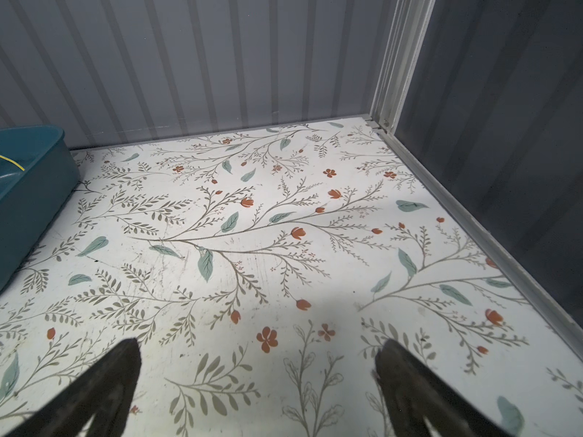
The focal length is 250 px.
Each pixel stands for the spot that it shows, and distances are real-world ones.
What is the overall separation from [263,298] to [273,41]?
35.7cm

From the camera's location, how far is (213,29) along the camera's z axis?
1.118 ft

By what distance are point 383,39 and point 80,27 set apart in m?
0.45

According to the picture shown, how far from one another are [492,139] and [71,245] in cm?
48.4

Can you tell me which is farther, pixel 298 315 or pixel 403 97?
pixel 403 97

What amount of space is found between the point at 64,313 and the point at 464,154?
47.3 centimetres

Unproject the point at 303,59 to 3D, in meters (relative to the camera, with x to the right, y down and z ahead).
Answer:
(0.016, -0.242, 0.400)

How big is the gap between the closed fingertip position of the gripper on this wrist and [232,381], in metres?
0.10

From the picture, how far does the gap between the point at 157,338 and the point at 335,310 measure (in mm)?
145

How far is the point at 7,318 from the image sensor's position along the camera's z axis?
18.6cm

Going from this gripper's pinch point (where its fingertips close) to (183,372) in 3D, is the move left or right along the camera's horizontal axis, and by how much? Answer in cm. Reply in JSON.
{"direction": "left", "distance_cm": 6.5}

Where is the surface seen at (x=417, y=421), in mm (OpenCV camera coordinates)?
(39, 60, 85)

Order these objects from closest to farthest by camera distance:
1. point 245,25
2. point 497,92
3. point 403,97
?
point 497,92 < point 245,25 < point 403,97

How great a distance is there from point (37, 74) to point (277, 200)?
0.41 meters

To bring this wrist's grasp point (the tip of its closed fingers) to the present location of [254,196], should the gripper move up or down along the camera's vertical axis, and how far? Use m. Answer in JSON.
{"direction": "up", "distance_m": 0.074}

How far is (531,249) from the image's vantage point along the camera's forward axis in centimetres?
28.9

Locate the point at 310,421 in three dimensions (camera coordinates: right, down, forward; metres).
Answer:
(0.011, 0.120, 0.160)

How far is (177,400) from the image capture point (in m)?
0.16

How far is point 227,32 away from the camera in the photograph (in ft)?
1.14

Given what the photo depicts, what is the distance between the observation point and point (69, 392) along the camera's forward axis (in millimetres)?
61

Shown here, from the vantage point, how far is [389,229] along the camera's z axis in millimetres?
269

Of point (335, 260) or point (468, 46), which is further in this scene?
point (468, 46)

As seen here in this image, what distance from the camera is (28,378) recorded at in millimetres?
159

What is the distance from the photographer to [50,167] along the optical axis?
0.25m

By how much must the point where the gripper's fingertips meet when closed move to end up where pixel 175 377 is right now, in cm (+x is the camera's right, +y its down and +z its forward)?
(-7.0, 5.9, 7.5)

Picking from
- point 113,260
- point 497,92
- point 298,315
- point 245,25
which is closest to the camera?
point 298,315
